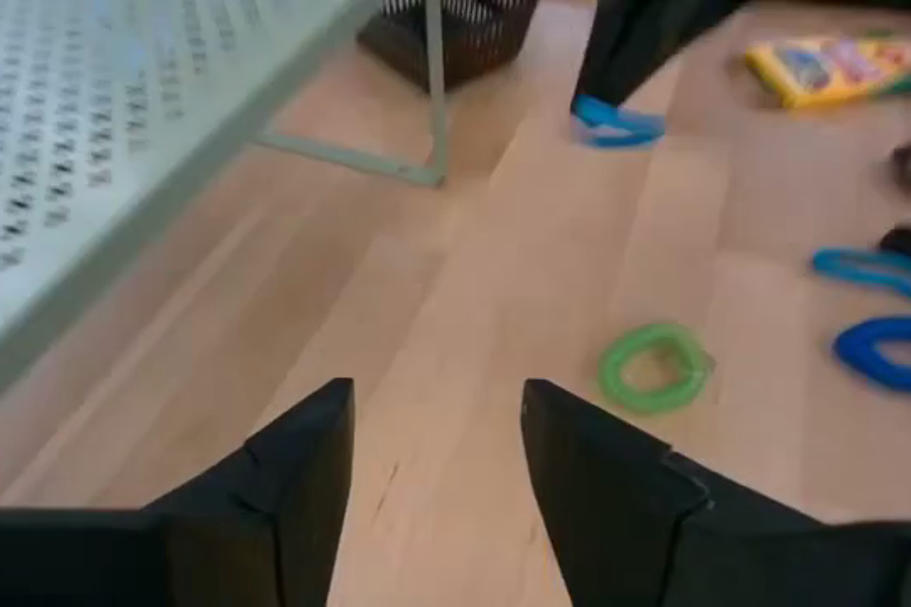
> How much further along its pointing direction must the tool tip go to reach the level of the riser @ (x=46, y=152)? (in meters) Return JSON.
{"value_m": 0.073}
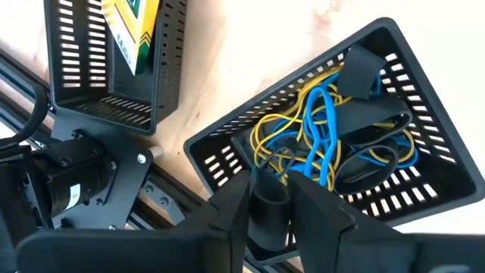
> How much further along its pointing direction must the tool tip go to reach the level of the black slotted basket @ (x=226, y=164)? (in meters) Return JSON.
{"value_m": 0.095}
